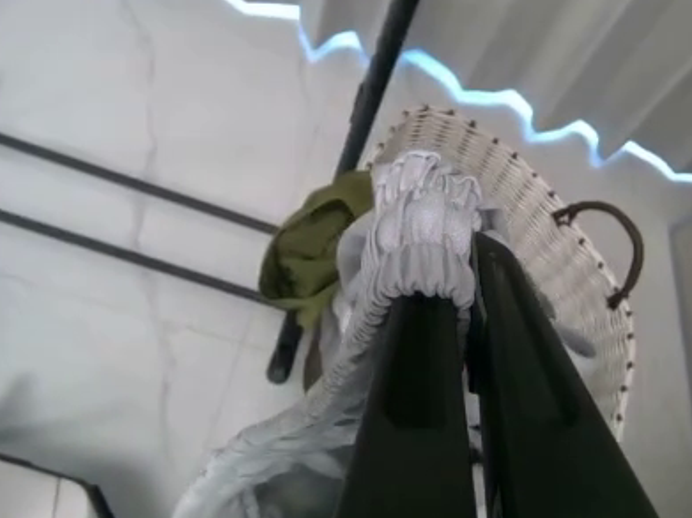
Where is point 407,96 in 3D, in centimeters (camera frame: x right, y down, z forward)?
(15.3, -39.8, 140.5)

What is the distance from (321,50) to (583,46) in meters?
0.61

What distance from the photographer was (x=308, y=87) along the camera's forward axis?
1.35 metres

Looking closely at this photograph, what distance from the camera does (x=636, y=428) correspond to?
44.18 inches

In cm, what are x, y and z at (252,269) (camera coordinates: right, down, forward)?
(-17.3, 2.0, 110.5)

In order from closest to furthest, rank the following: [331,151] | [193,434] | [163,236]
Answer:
[193,434], [163,236], [331,151]

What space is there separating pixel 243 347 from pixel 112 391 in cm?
21.6

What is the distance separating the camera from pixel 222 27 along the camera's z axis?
4.494 feet

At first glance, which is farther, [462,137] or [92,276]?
[92,276]

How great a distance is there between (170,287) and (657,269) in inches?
43.67

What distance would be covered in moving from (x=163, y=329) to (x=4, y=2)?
0.80 metres

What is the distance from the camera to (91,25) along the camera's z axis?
1.29 meters

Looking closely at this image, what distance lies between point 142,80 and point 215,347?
0.61 meters

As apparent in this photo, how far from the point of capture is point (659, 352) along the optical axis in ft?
4.01

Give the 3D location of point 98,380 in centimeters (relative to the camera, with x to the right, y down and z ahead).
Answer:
(-39.6, 19.7, 96.8)

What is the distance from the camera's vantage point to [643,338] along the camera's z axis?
1229 millimetres

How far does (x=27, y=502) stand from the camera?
64.6 centimetres

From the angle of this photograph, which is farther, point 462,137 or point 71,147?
point 71,147

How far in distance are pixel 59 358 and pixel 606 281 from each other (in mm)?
843

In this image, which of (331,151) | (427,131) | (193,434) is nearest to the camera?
(427,131)

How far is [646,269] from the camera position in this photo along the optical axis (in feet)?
4.37

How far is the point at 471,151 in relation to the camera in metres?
0.80

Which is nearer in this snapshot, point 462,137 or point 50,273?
point 462,137
